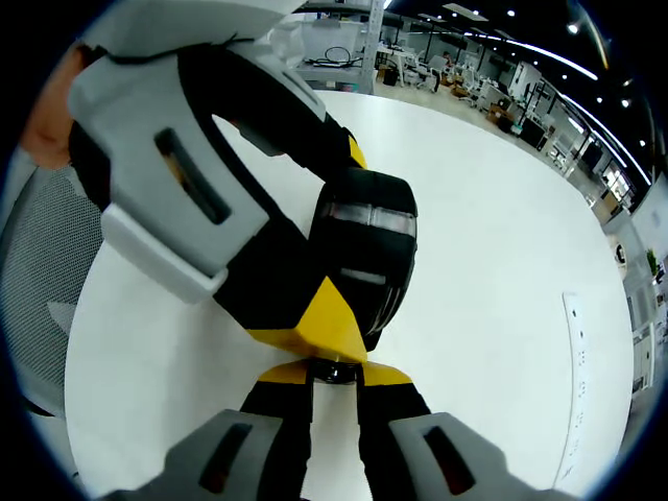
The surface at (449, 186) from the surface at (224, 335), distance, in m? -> 0.270 m
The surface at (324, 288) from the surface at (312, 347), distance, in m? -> 0.017 m
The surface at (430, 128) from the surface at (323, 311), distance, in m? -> 0.396 m
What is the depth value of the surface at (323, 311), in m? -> 0.061 m
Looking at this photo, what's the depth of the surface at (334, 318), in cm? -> 6.5 cm
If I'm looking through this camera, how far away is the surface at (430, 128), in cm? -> 32.2 cm
